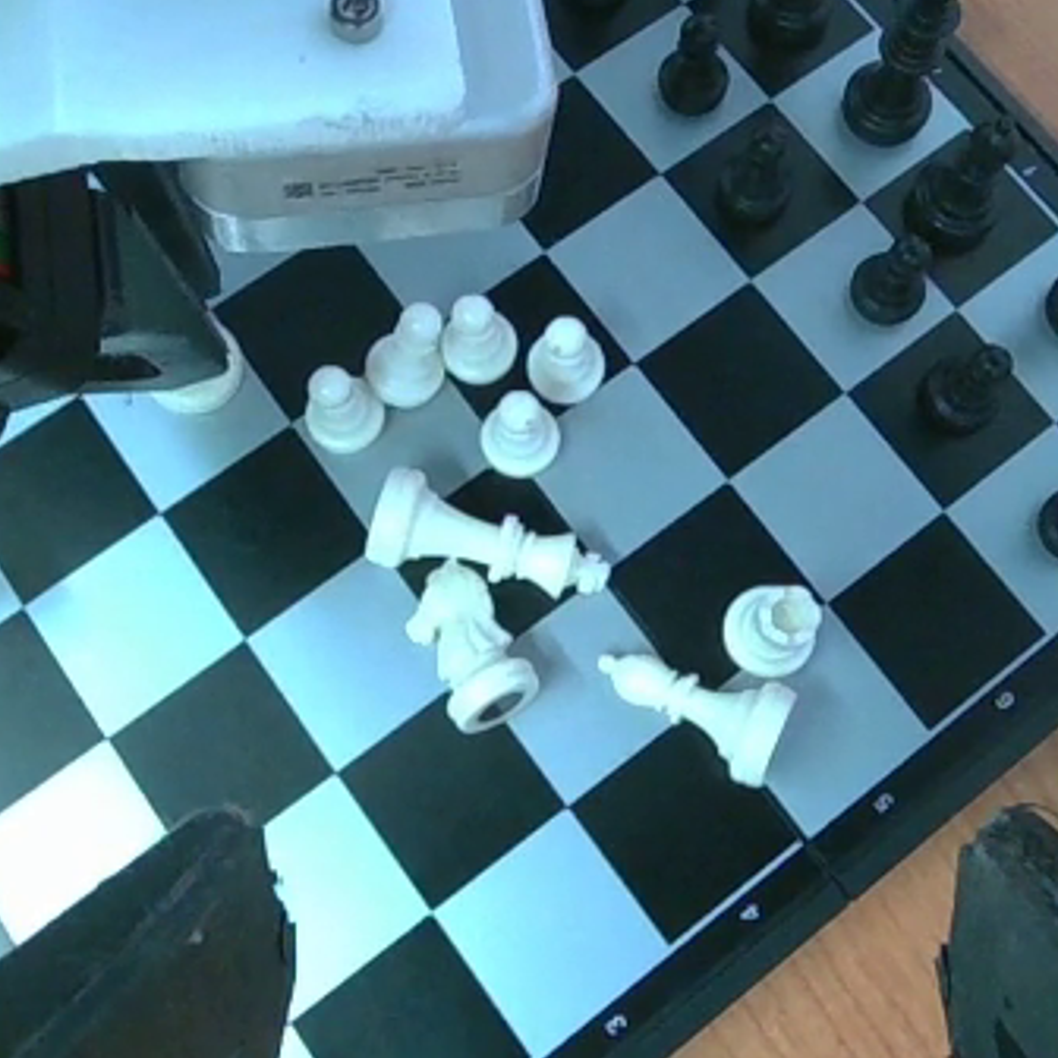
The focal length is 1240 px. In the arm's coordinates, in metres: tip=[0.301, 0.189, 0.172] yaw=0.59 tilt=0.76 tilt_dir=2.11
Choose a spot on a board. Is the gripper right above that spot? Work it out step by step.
Board: at (533, 898)
Spot straight below the gripper: (582, 851)
Offset right in the image: about -0.008 m
Offset up in the image: about -0.009 m
Image right, in the arm's axes = (cos(yaw), sin(yaw)) = (cos(0.59), sin(0.59)) = (0.831, 0.556)
Image up, in the arm's axes = (-sin(yaw), cos(yaw)) = (-0.556, 0.831)
Move = offset right * image right + offset up * image up = -0.008 * (0.831, 0.556) + (-0.009) * (-0.556, 0.831) = (-0.002, -0.012) m
Target = tip + move = (0.301, 0.189) + (-0.002, -0.012) = (0.299, 0.177) m
Length of the move = sqrt((-0.002)^2 + (-0.012)^2) = 0.012 m
Lined up (within 0.02 m)? 0.012 < 0.02, so yes
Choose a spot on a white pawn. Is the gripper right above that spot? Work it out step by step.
White pawn: at (562, 363)
Spot straight below the gripper: (582, 851)
Offset right in the image: about -0.006 m
Offset up in the image: about 0.092 m
Image right, in the arm's axes = (cos(yaw), sin(yaw)) = (cos(0.59), sin(0.59)) = (0.831, 0.556)
Image up, in the arm's axes = (-sin(yaw), cos(yaw)) = (-0.556, 0.831)
Move = offset right * image right + offset up * image up = -0.006 * (0.831, 0.556) + 0.092 * (-0.556, 0.831) = (-0.056, 0.073) m
Target = tip + move = (0.301, 0.189) + (-0.056, 0.073) = (0.245, 0.262) m
Length of the move = sqrt((-0.056)^2 + 0.073^2) = 0.092 m
Lined up (within 0.02 m)? 0.092 >= 0.02, so no
